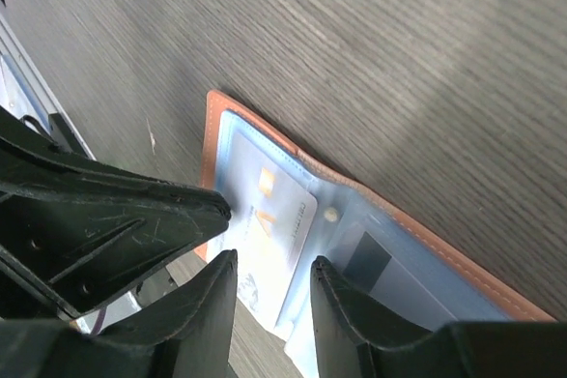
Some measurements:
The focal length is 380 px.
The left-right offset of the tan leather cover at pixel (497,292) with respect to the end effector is 7 cm right.
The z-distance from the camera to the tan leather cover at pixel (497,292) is 11 cm.
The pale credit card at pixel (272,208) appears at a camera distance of 16 cm.
